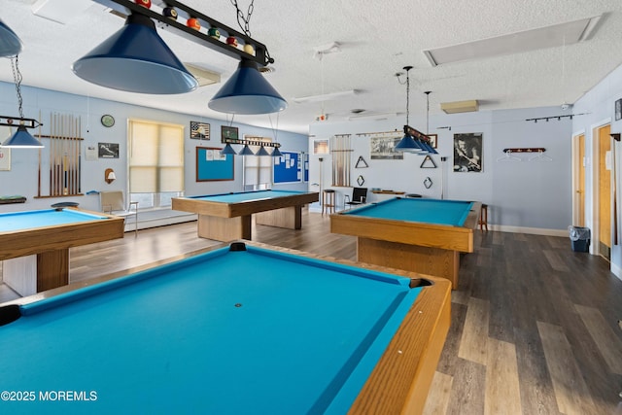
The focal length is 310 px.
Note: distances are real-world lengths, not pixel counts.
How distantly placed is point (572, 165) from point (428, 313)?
6731 mm

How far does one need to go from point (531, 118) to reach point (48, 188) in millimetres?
9368

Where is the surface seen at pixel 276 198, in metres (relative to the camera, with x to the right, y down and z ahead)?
(-0.64, -0.16, 5.84)

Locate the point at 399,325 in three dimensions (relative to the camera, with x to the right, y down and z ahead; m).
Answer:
(0.31, 0.41, 1.10)

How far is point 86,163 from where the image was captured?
6.02 metres

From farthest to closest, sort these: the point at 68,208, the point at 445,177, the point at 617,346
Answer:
the point at 445,177 → the point at 68,208 → the point at 617,346

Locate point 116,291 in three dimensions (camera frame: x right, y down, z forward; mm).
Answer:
(-885, 379, 1426)

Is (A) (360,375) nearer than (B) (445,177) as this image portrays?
Yes

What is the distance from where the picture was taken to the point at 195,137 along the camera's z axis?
26.1 feet

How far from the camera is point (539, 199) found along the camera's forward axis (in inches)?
254

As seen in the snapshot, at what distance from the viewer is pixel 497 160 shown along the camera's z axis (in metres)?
6.81

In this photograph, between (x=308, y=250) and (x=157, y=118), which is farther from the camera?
(x=157, y=118)

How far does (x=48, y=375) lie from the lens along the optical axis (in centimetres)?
83

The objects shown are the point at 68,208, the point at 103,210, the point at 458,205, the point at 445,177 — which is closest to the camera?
the point at 68,208

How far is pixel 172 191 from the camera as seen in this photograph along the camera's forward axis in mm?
7480

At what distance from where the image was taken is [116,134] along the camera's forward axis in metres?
6.45

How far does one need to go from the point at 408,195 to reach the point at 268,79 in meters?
4.43

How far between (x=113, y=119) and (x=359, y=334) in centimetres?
711

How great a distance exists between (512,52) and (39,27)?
16.2 feet

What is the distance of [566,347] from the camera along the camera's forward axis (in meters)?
2.36

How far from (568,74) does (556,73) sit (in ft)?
0.58

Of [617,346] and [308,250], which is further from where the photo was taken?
[308,250]

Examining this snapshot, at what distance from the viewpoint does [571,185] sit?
6098 mm
